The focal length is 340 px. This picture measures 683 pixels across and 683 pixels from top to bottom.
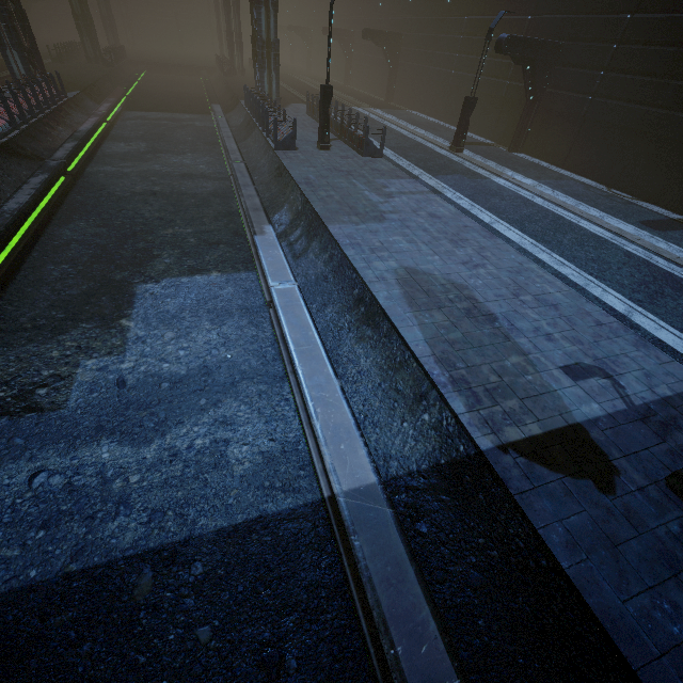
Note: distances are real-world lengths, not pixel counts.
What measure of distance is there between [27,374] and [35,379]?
9.9 inches

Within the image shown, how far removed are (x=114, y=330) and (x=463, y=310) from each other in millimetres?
7485

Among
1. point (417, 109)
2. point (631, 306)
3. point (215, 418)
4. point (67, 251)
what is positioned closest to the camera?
point (215, 418)

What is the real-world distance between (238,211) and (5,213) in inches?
254

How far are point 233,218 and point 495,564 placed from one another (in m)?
12.2

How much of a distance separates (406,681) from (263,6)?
28967 mm

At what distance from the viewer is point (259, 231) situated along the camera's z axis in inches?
393

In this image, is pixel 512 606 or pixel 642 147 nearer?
pixel 512 606

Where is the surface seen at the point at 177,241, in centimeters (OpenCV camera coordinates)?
(-506, -308, 1055)

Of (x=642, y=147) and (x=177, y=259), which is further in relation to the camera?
(x=642, y=147)

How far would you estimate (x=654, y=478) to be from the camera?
461cm

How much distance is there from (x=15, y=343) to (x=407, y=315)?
7860 millimetres

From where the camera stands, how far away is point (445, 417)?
5.30 meters

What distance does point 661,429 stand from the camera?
526cm

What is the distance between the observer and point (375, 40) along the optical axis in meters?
28.9

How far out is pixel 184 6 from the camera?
58.7 meters

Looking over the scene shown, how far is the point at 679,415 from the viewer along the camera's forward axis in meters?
5.51

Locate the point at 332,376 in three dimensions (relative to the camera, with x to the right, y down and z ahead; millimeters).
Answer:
(-158, 604, 5949)

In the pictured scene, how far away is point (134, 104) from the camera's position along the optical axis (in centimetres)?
2612

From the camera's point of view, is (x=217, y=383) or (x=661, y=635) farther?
(x=217, y=383)

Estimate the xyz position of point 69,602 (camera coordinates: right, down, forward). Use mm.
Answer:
(-3127, 3004, 3932)

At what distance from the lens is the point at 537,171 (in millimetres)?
17141

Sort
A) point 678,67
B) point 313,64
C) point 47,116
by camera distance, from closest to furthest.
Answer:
point 678,67 → point 47,116 → point 313,64
